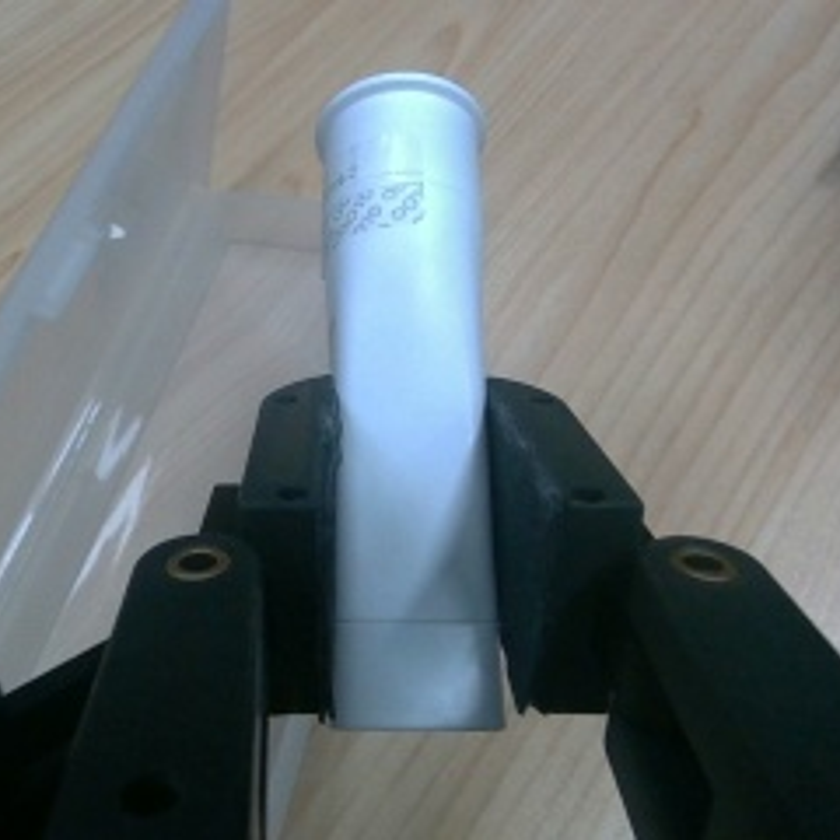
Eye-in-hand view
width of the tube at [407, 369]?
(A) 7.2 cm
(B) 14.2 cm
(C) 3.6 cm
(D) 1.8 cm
(D) 1.8 cm
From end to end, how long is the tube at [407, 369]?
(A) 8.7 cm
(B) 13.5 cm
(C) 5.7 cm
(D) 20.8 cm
(A) 8.7 cm
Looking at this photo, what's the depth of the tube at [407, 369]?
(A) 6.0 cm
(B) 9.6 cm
(B) 9.6 cm
